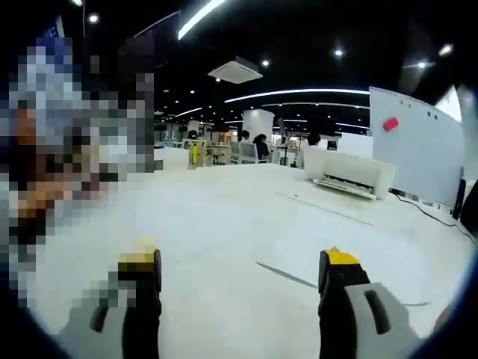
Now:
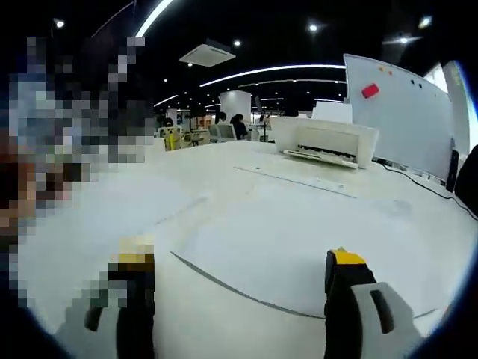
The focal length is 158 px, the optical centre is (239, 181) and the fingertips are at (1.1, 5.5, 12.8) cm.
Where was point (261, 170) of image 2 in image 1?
[290, 196]
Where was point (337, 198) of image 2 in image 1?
[356, 224]
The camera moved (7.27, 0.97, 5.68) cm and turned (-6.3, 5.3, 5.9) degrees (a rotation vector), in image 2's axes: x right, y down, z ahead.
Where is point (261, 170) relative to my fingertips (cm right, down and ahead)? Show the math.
In image 1: (290, 196)
Lens distortion: too large to triangulate
Depth by eye ≈ 36.6 cm
Right of the camera ≈ 5.2 cm
Down from the camera ≈ -2.4 cm
From the fingertips = (right, down, depth) - fingertips = (5.2, -2.4, 36.6) - (1.1, 5.5, 12.8) = (4.1, -7.9, 23.8) cm
Between the fingers? no
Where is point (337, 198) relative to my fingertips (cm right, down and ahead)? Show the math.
In image 1: (356, 224)
Lens distortion: too large to triangulate
Depth by eye ≈ 22.4 cm
Right of the camera ≈ 16.4 cm
Down from the camera ≈ 2.9 cm
From the fingertips = (right, down, depth) - fingertips = (16.4, 2.9, 22.4) - (1.1, 5.5, 12.8) = (15.3, -2.6, 9.6) cm
Between the fingers? no
